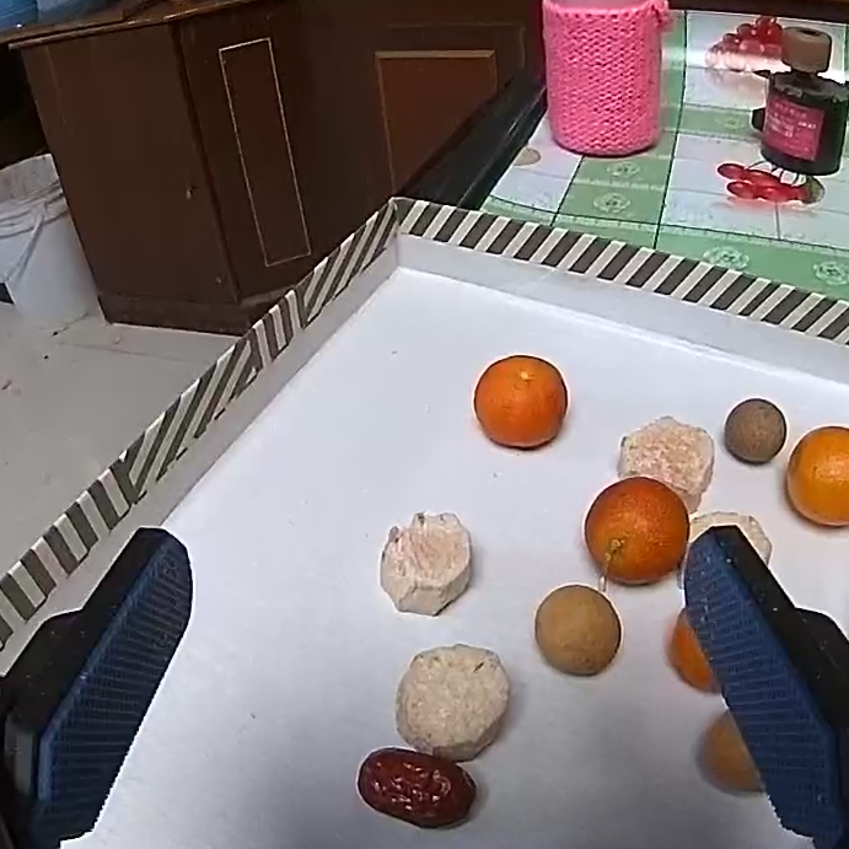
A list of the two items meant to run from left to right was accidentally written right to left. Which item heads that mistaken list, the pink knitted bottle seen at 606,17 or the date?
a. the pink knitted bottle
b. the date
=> a
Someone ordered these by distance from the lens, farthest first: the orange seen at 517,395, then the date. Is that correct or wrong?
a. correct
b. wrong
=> a
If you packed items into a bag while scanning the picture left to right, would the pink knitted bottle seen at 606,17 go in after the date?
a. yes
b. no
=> a
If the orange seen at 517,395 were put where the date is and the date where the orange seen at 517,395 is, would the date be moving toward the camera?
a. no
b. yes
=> a
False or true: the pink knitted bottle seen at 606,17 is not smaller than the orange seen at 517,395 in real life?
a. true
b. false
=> a
